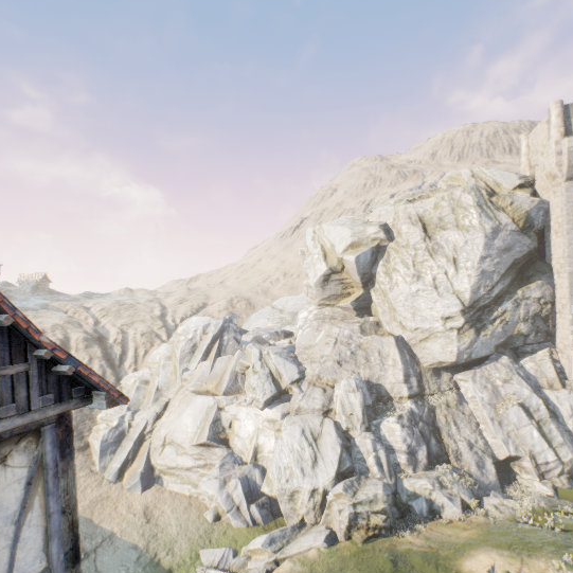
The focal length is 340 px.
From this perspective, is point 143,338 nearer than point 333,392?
No

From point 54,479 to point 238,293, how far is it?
179 feet

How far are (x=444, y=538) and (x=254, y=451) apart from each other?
490 inches

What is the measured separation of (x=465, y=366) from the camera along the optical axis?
26.6 metres

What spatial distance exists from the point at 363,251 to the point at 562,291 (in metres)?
14.9

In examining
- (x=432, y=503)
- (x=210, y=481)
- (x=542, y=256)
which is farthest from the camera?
(x=542, y=256)

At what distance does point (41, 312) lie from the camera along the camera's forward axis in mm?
45290

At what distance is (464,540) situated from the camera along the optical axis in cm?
1617

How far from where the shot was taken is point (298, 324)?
33181mm

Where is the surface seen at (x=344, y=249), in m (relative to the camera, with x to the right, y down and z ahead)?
(5.39, -3.34, 31.79)

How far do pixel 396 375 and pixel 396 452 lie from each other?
5.78 meters

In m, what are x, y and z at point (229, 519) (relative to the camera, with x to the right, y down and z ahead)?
(-3.50, 14.28, 19.81)

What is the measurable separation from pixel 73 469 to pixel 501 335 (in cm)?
2855

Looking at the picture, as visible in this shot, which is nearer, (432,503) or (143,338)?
(432,503)

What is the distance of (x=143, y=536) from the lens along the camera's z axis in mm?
18748

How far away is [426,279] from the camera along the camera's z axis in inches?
1079

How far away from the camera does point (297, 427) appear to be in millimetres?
23555

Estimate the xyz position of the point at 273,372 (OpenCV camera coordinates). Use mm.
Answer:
(-1058, 7112, 27420)

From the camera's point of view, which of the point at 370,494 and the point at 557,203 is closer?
the point at 370,494

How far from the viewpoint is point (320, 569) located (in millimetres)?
15494

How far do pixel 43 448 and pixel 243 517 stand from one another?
19.9 m

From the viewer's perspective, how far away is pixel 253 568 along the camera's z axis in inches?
645

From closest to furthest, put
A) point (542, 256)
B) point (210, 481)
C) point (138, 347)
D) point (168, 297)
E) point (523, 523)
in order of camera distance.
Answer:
point (523, 523) → point (210, 481) → point (542, 256) → point (138, 347) → point (168, 297)
